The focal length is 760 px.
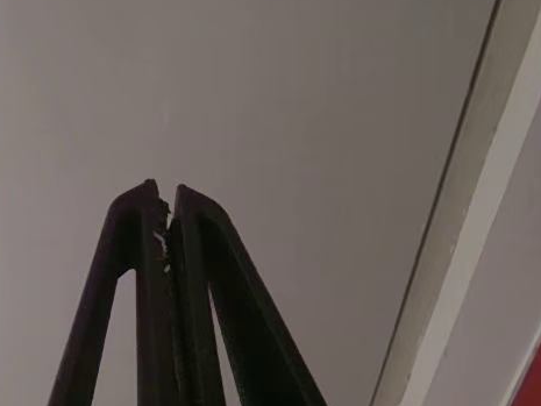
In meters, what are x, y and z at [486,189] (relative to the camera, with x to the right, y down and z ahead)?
(0.180, -0.011, 0.702)

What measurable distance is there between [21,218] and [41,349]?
7.06 inches

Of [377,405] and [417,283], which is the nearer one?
[417,283]

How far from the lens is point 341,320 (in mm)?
806

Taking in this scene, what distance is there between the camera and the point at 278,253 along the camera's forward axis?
735 mm

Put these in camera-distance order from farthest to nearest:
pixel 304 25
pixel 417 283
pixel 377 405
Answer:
pixel 377 405, pixel 417 283, pixel 304 25

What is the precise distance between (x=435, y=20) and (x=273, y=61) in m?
0.121

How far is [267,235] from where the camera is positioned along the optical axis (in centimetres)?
72.1

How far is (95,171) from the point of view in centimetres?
64.8

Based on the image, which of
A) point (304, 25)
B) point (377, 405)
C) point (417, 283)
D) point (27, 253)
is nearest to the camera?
point (304, 25)

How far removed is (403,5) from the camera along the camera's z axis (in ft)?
1.975

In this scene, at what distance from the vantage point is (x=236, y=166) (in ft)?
2.189

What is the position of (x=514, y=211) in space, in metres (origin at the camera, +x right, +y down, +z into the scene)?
(0.201, 0.008, 0.698)

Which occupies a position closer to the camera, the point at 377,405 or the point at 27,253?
the point at 27,253

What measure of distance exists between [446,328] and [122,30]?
0.436 meters

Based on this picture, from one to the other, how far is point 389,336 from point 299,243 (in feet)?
0.561

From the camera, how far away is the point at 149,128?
2.068ft

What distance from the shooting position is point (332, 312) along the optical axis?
797 mm

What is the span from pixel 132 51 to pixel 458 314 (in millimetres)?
405

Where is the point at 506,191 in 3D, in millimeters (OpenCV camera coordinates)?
(191, -8, 685)

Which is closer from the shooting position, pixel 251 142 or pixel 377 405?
pixel 251 142

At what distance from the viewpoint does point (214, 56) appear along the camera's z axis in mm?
600

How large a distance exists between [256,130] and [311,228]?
0.401 feet
